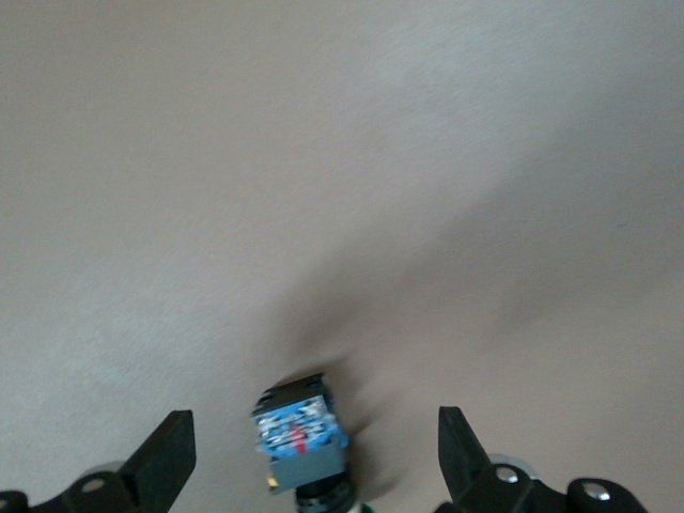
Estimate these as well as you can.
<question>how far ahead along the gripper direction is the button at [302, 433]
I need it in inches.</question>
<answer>0.8 in</answer>
